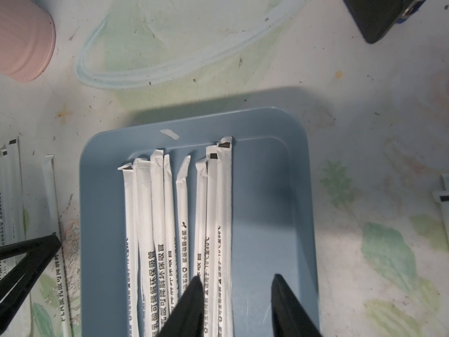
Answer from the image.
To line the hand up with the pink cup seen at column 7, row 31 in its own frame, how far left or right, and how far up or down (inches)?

left 9.2in, then up 4.9in

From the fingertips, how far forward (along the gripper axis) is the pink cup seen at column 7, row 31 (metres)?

0.173m

